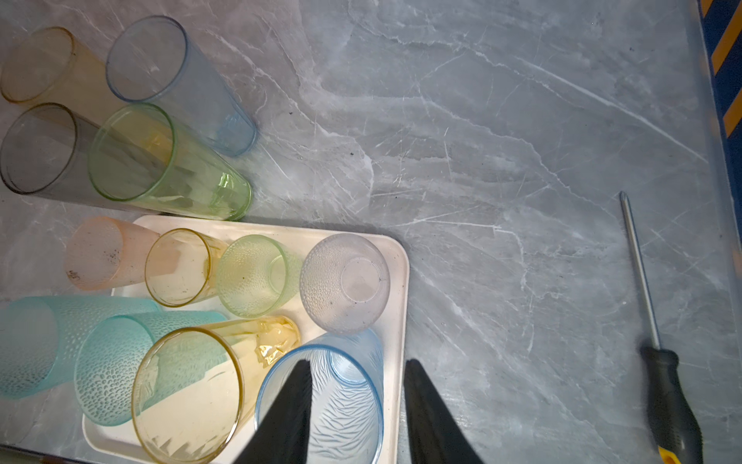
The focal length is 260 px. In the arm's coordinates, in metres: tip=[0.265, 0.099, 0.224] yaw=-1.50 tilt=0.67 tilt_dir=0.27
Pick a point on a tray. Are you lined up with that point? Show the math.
Tray: pixel (114, 440)
Spot straight below the gripper: (387, 307)
Offset right in the picture ≈ -0.337 m
Offset up in the picture ≈ -0.151 m
Picture right, in the arm's axes = (cos(yaw), sin(yaw)) = (cos(-1.50), sin(-1.50)) = (0.071, -0.997)
Picture up, in the arm's axes = (-sin(yaw), cos(yaw)) = (0.997, 0.071)
Move = offset right · picture right + offset up · picture up = -0.337 · (0.071, -0.997) + (-0.151) · (0.997, 0.071) = (-0.174, 0.325) m
Goal = tip + move = (0.265, 0.099) + (-0.174, 0.325) = (0.091, 0.424) m
Length of the move = √((-0.174)² + 0.325²) = 0.369 m
Lined up (within 0.02 m)? 0.369 ≥ 0.02, so no
